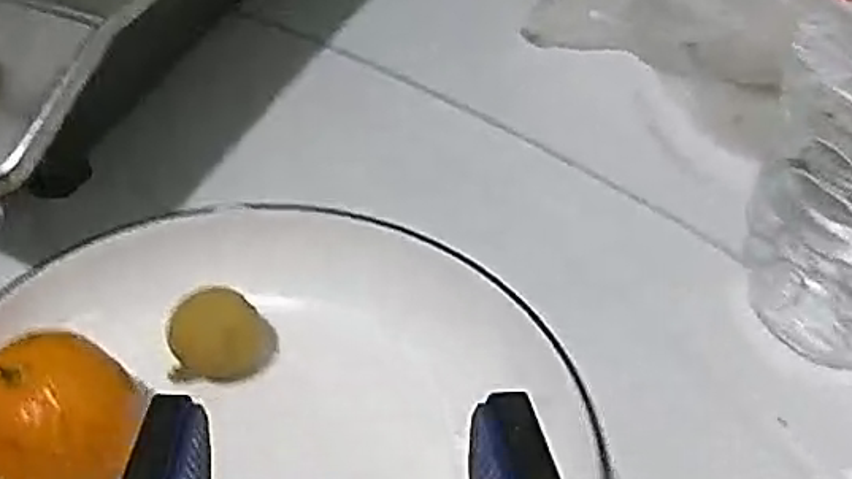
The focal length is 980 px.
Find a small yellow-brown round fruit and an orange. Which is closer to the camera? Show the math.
Small yellow-brown round fruit: at (213, 332), depth ≈ 24.9 cm
Orange: at (54, 411), depth ≈ 21.5 cm
Comparison: 21.5 < 24.9
Closer to the camera: orange
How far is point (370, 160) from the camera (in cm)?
33.3
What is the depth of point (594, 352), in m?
0.264
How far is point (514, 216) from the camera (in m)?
0.306
